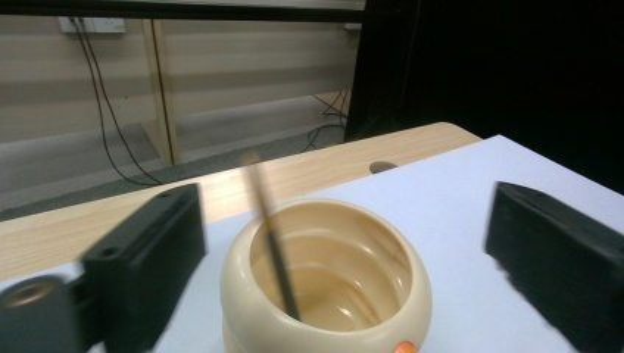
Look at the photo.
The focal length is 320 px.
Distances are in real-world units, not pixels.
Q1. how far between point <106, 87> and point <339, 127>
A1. 131.9cm

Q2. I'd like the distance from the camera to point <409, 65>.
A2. 140.3cm

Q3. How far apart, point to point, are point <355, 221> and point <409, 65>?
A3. 138.5cm

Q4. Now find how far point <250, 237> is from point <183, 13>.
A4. 84.9cm

